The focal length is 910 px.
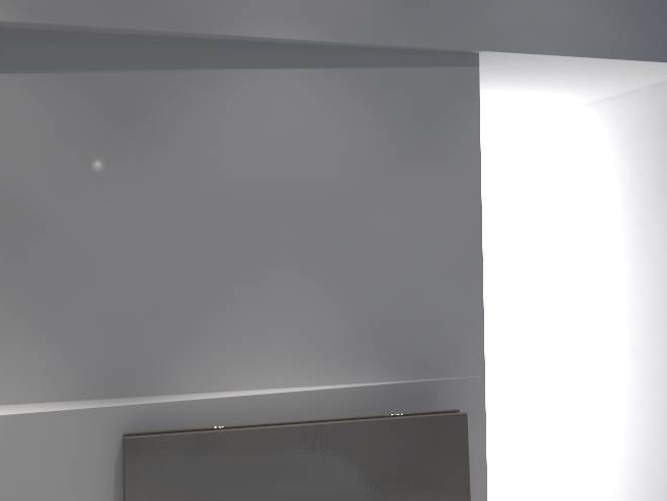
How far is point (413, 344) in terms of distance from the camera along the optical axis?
3.00m

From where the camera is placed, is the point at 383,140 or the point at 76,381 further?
the point at 383,140

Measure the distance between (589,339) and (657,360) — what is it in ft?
1.71

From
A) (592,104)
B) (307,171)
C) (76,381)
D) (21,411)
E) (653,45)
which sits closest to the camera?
(21,411)

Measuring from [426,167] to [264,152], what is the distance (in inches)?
21.7

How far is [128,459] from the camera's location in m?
2.54

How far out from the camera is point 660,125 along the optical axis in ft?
12.0

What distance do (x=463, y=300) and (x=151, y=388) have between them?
105 centimetres

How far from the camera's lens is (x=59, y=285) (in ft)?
8.90

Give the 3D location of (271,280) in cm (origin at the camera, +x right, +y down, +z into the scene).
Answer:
(-20, 9, 288)

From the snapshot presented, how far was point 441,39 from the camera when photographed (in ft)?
9.82

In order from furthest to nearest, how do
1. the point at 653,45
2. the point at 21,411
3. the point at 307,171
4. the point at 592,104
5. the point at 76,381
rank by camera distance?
the point at 592,104 > the point at 653,45 > the point at 307,171 > the point at 76,381 > the point at 21,411

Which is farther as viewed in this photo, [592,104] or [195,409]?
[592,104]

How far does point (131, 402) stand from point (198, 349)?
0.26 metres

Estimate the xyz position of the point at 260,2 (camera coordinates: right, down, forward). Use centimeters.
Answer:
(-23, -77, 281)

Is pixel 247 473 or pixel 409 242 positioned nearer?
pixel 247 473

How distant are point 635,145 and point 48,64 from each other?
95.1 inches

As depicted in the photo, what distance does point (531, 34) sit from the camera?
3092 millimetres

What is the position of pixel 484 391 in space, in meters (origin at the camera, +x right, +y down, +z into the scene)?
(0.51, 0.47, 3.06)

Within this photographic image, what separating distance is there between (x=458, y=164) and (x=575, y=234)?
1493 millimetres

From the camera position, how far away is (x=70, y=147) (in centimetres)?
272

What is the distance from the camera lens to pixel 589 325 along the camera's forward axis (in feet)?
13.8

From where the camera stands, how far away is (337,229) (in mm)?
2933
